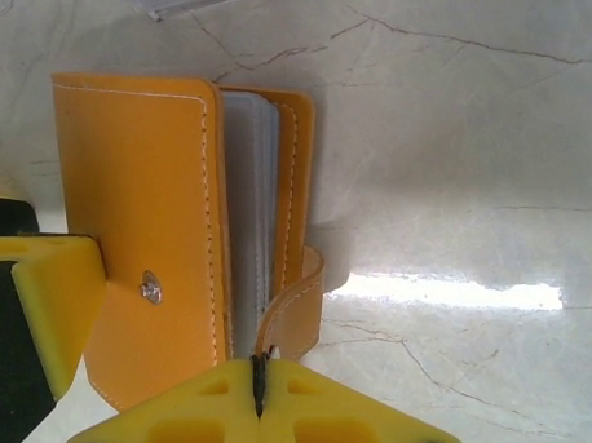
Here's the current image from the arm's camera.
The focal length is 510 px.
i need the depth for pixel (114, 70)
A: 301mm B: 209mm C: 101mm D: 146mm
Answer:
D
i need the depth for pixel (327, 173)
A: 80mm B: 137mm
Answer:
B
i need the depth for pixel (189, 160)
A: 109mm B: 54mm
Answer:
A
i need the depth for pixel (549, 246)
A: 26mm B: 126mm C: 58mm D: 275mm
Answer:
B
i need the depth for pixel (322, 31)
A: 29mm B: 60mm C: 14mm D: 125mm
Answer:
D
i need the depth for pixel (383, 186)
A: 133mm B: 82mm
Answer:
A
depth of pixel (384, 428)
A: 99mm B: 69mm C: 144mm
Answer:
B
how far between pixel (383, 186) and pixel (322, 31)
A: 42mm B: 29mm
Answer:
A
